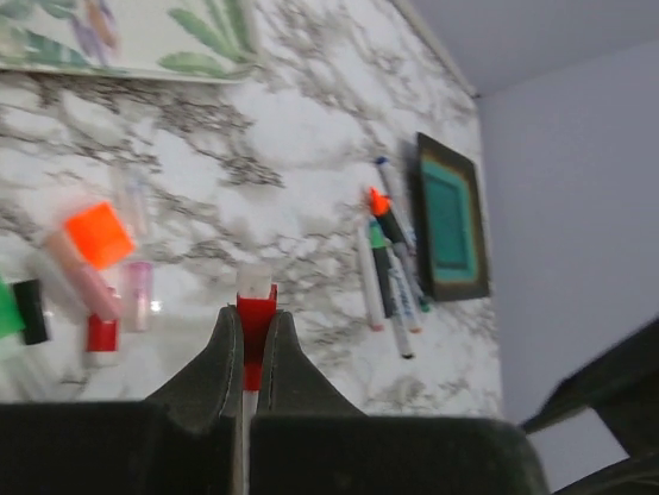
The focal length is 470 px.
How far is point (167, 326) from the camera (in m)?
0.28
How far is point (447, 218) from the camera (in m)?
0.64
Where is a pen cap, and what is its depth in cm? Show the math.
Position in the image: (29, 299)
Endpoints: (25, 281), (37, 342)
Span in pixels = √((37 − 25)² + (342 − 281)²) = 62 px
Real span ≈ 2.9 cm
Distance from the camera = focal length × real span / span in pixels = 470 × 2.9 / 62 = 22.0 cm
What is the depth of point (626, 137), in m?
0.75
